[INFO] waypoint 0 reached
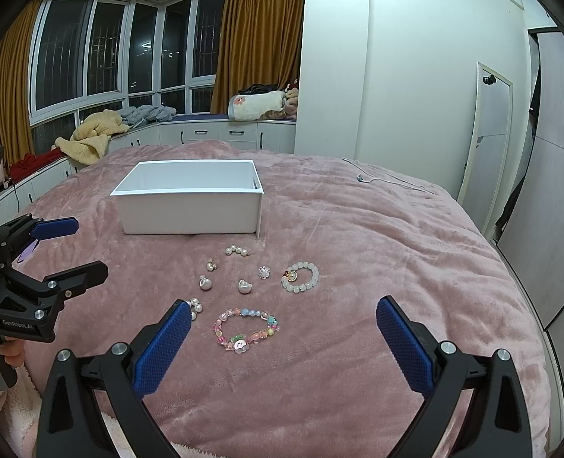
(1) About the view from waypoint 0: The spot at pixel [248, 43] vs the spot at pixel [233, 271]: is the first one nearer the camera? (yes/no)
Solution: No
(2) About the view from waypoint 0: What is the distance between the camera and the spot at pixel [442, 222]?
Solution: 49.2 cm
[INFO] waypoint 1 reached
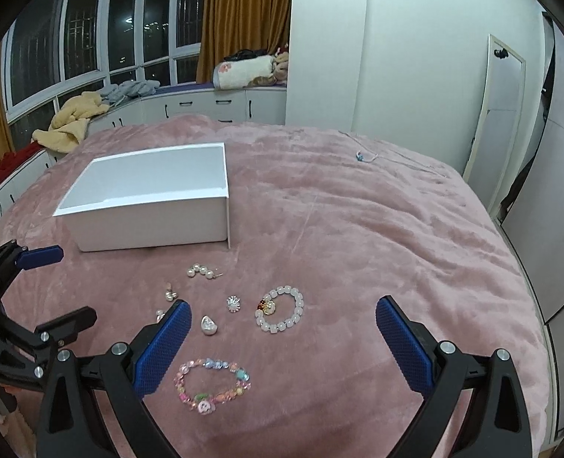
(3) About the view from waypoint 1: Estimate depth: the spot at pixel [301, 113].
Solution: 117.4 cm
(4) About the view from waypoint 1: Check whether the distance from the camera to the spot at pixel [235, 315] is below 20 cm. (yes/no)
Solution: No
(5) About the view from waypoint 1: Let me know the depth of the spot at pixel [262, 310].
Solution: 27.1 cm
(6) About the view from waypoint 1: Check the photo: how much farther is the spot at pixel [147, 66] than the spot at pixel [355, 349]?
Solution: 164.5 cm
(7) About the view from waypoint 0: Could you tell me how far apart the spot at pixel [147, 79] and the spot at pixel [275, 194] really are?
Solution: 287.2 cm
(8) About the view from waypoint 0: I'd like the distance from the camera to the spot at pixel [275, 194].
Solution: 59.8 cm
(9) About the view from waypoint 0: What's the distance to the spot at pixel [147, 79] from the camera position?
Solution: 206.0 cm
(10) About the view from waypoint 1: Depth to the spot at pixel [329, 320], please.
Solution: 25.6 cm
